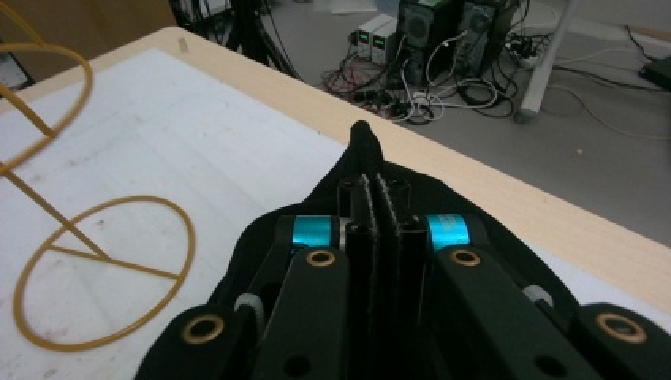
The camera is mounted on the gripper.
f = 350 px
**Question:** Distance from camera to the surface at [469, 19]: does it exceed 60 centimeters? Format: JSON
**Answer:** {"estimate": true}

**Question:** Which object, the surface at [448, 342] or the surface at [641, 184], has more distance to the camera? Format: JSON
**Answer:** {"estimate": "surface at [641, 184]"}

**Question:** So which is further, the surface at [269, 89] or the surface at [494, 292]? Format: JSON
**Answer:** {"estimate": "surface at [269, 89]"}

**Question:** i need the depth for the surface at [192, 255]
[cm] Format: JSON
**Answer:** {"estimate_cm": 32.3}

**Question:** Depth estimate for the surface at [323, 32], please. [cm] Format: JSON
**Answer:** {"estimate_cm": 208.2}

